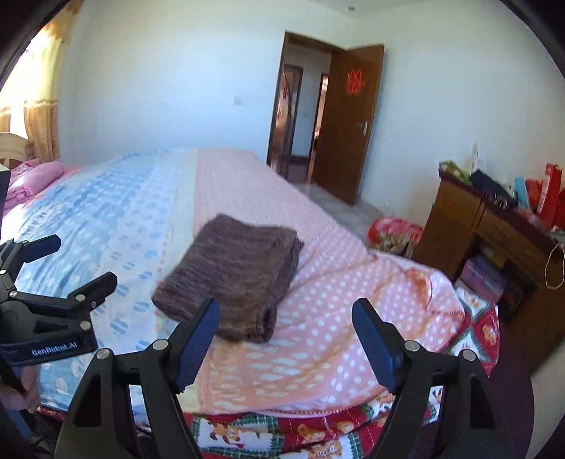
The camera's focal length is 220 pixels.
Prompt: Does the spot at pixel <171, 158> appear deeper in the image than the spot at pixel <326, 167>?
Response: no

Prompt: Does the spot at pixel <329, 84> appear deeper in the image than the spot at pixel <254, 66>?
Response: yes

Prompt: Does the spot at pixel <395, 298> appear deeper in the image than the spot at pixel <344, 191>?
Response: no

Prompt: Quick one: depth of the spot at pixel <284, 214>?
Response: 61 cm

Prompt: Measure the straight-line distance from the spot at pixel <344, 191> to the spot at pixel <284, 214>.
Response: 211 cm

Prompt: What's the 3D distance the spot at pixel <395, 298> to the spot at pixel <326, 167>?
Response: 269 cm

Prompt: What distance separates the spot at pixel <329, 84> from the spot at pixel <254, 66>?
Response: 108 cm

